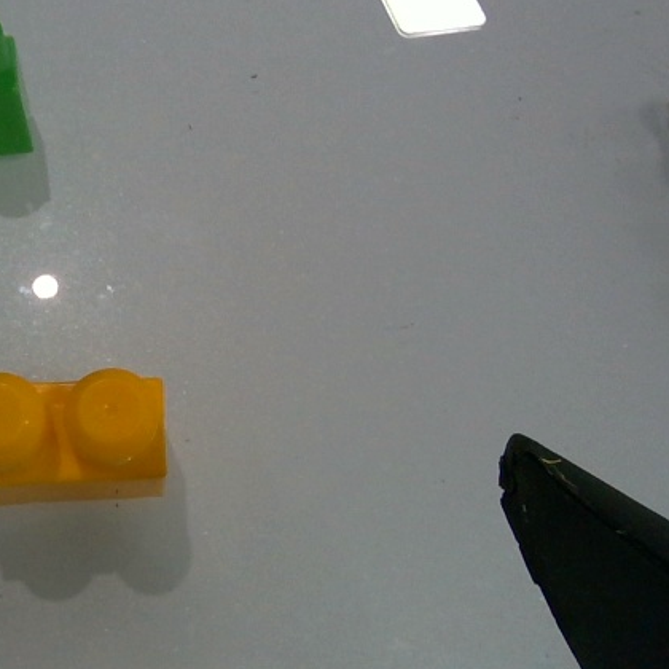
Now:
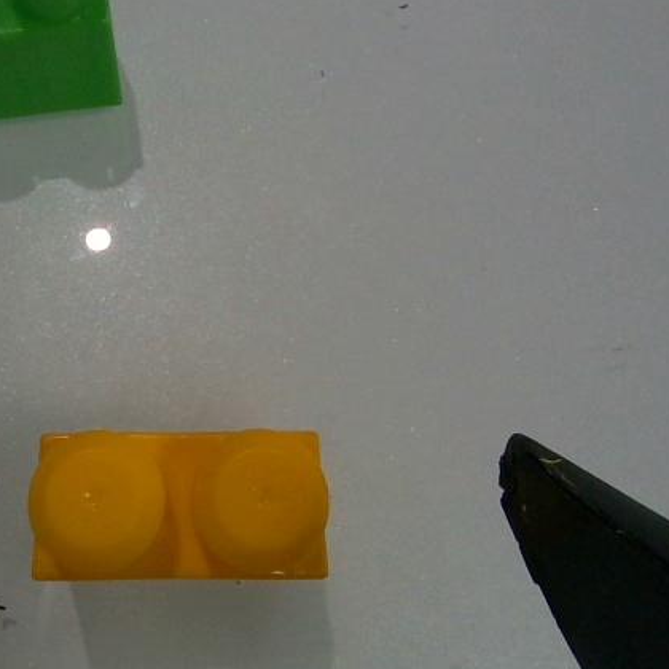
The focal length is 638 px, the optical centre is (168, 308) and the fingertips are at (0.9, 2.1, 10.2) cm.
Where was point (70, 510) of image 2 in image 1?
out of view
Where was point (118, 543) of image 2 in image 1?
[9, 445]
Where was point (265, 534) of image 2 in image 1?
[110, 432]
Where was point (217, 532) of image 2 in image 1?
[79, 436]
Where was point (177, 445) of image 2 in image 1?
[60, 390]
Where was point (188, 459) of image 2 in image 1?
[65, 397]
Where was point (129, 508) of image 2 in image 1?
[17, 421]
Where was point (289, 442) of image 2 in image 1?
[137, 380]
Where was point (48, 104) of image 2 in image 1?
out of view
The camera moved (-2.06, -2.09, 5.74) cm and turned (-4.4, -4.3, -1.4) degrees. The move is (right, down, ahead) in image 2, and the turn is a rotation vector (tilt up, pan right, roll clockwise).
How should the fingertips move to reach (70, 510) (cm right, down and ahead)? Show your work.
In image 1: out of view, so can't triangulate
Depth by eye ≈ 11.7 cm
Right of the camera = (x - centre x) · depth / focal length = (70 - 168) · 11.7 / 638 = -1.8 cm
Down from the camera = (y - centre y) · depth / focal length = (510 - 308) · 11.7 / 638 = 3.7 cm
From the fingertips = (right, down, depth) - fingertips = (-1.8, 3.7, 11.7) - (0.9, 2.1, 10.2) = (-2.7, 1.6, 1.5) cm
Would closing now pinch that exact spot? no
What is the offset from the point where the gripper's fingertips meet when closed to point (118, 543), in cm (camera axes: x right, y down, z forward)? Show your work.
In image 1: (9, 445)
Lens distortion: small
With the camera's turn undone = (9, 445) rotated by (4.4, 4.3, 1.4) degrees = (58, 390)
Parallax in y = 390 - 543 = -153 px
Pixels from centre = 390 - 308 = 82 px
Depth = (focal length · move down - pixels from centre · move ahead) / parallax = (638 · (-2.09) - 82 · 5.74) / (-153) = (-1333.42 - 470.68) / (-153) = -1804.1 / (-153) = 11.8 cm
Right of the camera = (x - centre x) · depth / focal length = (118 - 168) · 11.8 / 638 = -0.9 cm
Down from the camera = (y - centre y) · depth / focal length = (543 - 308) · 11.8 / 638 = 4.3 cm
From the fingertips = (right, down, depth) - fingertips = (-0.9, 4.3, 11.8) - (0.9, 2.1, 10.2) = (-1.8, 2.2, 1.6) cm
Would closing now pinch that exact spot? no
